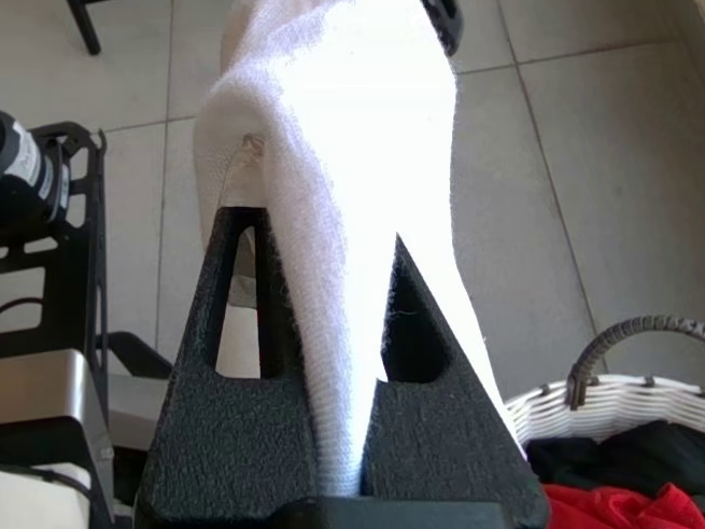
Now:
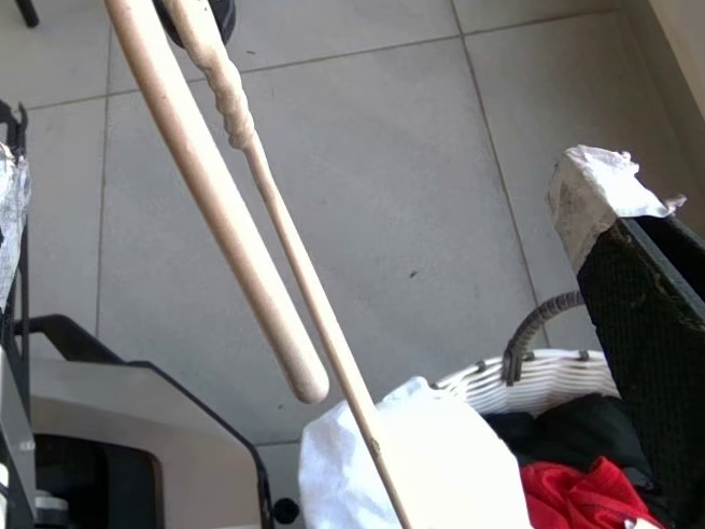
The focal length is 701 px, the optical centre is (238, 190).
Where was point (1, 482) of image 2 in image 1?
[86, 487]
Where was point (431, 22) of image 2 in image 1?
[485, 51]
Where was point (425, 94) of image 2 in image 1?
[480, 122]
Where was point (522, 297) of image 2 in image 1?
[580, 325]
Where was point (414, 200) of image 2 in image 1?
[470, 227]
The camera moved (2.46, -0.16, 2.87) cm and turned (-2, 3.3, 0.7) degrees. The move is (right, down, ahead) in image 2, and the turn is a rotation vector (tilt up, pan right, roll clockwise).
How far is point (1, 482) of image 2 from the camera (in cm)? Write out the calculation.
Match in image 1: (86, 487)
Lens distortion: small
Without the rotation = (86, 487) rotated by (2, -3.3, -0.7) degrees = (49, 465)
Disparity in x = 49 − 1 = 48 px
Pixels from centre = 49 − 238 = -189 px
Depth = (focal length × move right − pixels from centre × move ahead) ÷ disparity = (701 × 2.46 − (-189) × 2.87) ÷ 48 = (1724.46 − (-542.43)) ÷ 48 = 2266.89 ÷ 48 = 47.2 cm
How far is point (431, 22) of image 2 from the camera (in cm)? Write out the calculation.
Match in image 1: (485, 51)
Lens distortion: small
Without the rotation = (485, 51) rotated by (2, -3.3, -0.7) degrees = (440, 25)
Disparity in x = 440 − 431 = 9 px, too small to triangulate
Depth by eye ≈ 117.8 cm
